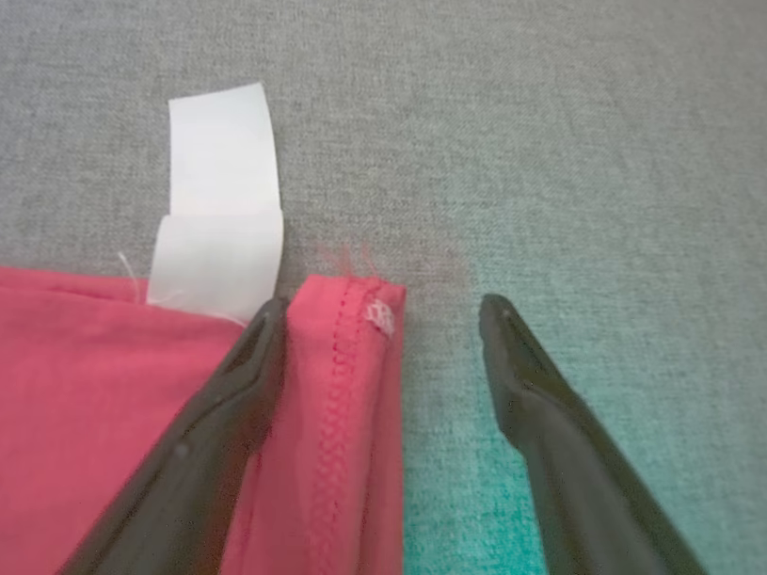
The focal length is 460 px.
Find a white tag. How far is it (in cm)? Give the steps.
Location: (215, 261)
Edges: (170, 193), (279, 206)
Size in pixels = √((279 - 170)² + (206 - 193)²) = 110 px
Actual size ≈ 2.5 cm
Depth = focal length × actual size / size in pixels = 460 × 2.5 / 110 = 10.5 cm
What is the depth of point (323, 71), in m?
0.131
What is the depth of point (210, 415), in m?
0.076
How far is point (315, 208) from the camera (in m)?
0.115
